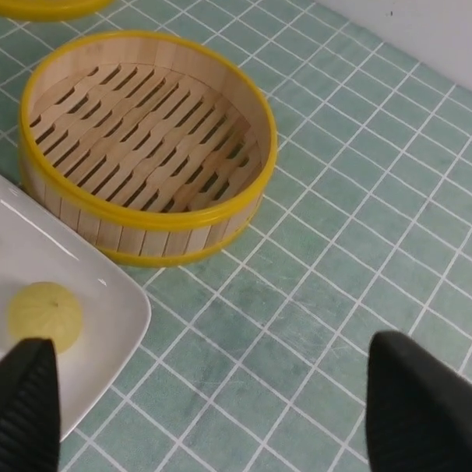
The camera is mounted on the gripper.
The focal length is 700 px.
**Considering only horizontal position, should the basket at x=149, y=124 be moved right or left to be centred in the frame?**
Right

**Based on the photo, is the basket at x=149, y=124 narrow enough to grip with fingers that open to 20 inches?**
Yes

